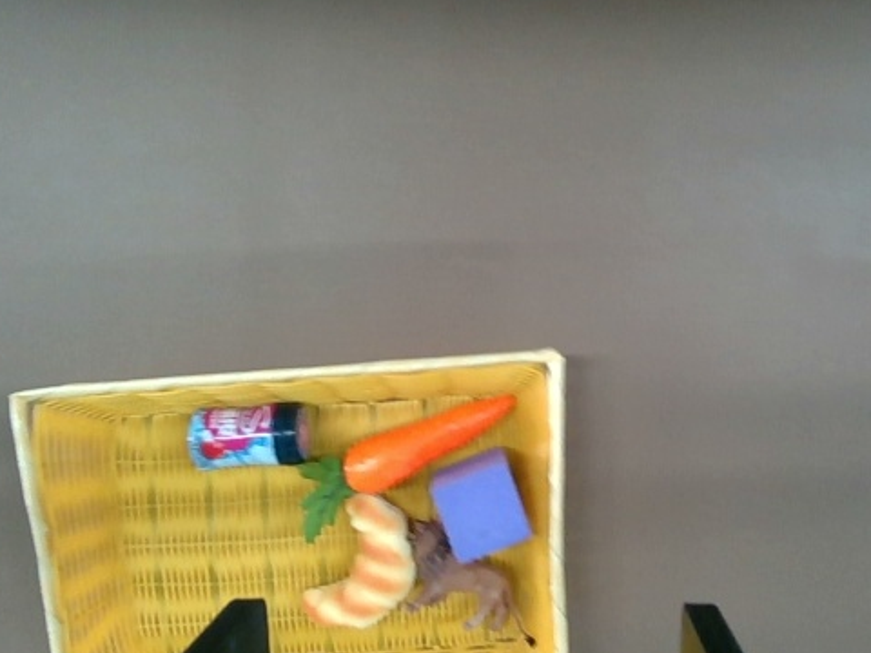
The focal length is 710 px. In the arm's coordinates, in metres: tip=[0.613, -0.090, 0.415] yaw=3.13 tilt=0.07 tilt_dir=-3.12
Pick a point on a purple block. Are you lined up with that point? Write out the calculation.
Purple block: at (474, 492)
Going straight down, the gripper lands at: (476, 387)
Offset right in the image ≈ -0.003 m
Offset up in the image ≈ -0.075 m
Image right, in the arm's axes = (cos(yaw), sin(yaw)) = (cos(3.13), sin(3.13)) = (-1.000, 0.012)
Image up, in the arm's axes = (-sin(yaw), cos(yaw)) = (-0.012, -1.000)
Move = offset right * image right + offset up * image up = -0.003 * (-1.000, 0.012) + (-0.075) * (-0.012, -1.000) = (0.004, 0.075) m
Target = tip + move = (0.613, -0.090) + (0.004, 0.075) = (0.617, -0.015) m
Length of the move = sqrt(0.004^2 + 0.075^2) = 0.075 m
Lined up (within 0.02 m)? 0.075 >= 0.02, so no
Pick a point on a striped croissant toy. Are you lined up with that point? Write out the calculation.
Striped croissant toy: at (381, 579)
Going straight down, the gripper lands at: (476, 387)
Offset right in the image ≈ -0.077 m
Offset up in the image ≈ -0.152 m
Image right, in the arm's axes = (cos(yaw), sin(yaw)) = (cos(3.13), sin(3.13)) = (-1.000, 0.012)
Image up, in the arm's axes = (-sin(yaw), cos(yaw)) = (-0.012, -1.000)
Move = offset right * image right + offset up * image up = -0.077 * (-1.000, 0.012) + (-0.152) * (-0.012, -1.000) = (0.079, 0.151) m
Target = tip + move = (0.613, -0.090) + (0.079, 0.151) = (0.692, 0.061) m
Length of the move = sqrt(0.079^2 + 0.151^2) = 0.170 m
Lined up (within 0.02 m)? 0.170 >= 0.02, so no
